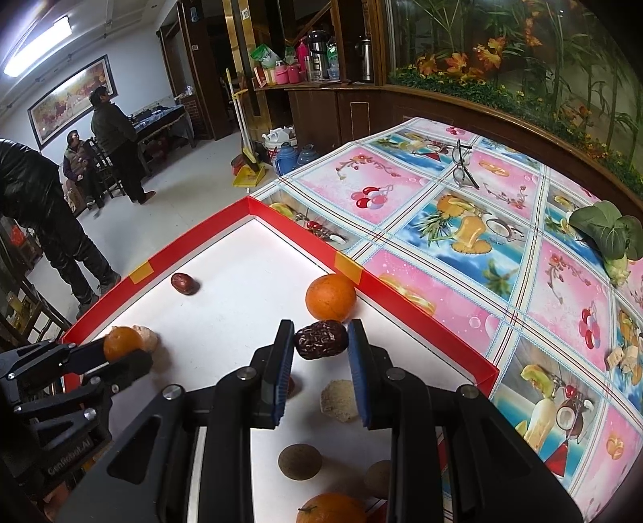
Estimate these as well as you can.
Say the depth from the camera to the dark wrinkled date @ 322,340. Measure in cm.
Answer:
Roughly 11.0 cm.
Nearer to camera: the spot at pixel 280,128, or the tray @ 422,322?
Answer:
The tray @ 422,322.
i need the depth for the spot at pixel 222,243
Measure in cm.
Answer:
Roughly 22.1 cm.
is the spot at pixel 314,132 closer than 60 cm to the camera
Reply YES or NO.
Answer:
NO.
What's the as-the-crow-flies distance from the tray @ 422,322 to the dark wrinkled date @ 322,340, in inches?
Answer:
Roughly 2.5 in.
